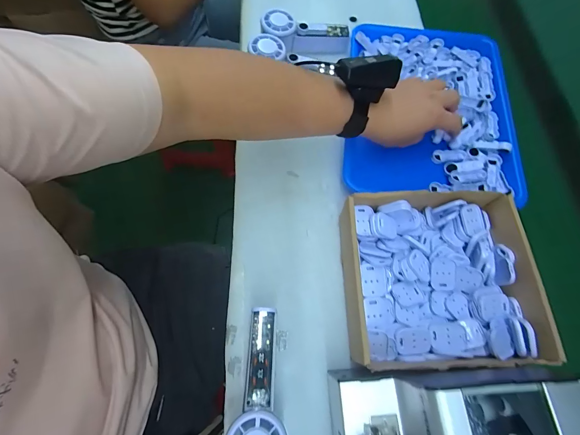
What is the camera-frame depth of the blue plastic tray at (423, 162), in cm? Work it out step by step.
Opposite edges: (342, 167), (523, 168)
True size parallel to the image plane: about 29.7 cm
Size in the image = sqrt((523 - 342)^2 + (168 - 167)^2) = 181 px
Focal length: about 290 px
Distance from the camera = focal length * true size / size in the image = 290 * 29.7 / 181 = 47.6 cm
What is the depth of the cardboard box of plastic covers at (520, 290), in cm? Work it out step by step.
Opposite edges: (342, 280), (542, 280)
True size parallel to the image plane: about 23.8 cm
Size in the image = 542 - 342 = 200 px
Distance from the camera = focal length * true size / size in the image = 290 * 23.8 / 200 = 34.5 cm
